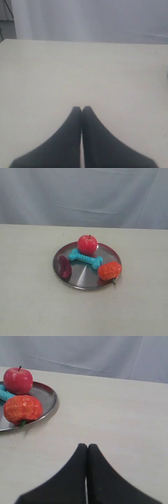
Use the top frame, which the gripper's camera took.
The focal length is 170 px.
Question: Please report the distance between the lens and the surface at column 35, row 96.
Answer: about 411mm

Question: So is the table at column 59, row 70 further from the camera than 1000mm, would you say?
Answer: no

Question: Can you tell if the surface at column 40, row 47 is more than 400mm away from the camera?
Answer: yes

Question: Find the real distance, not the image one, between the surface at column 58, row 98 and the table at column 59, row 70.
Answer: about 125mm

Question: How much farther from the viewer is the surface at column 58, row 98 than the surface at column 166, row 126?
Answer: about 66mm

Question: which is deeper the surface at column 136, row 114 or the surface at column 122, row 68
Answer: the surface at column 122, row 68

